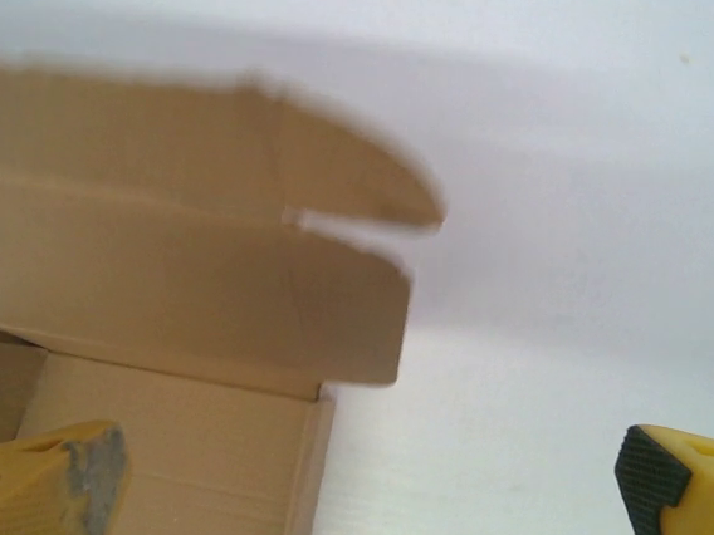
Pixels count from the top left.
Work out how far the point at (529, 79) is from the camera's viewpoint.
roughly 263 mm
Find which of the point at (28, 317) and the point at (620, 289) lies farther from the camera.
the point at (620, 289)
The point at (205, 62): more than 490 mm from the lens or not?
no
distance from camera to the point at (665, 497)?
roughly 79 mm
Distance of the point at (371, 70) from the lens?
roughly 272 mm
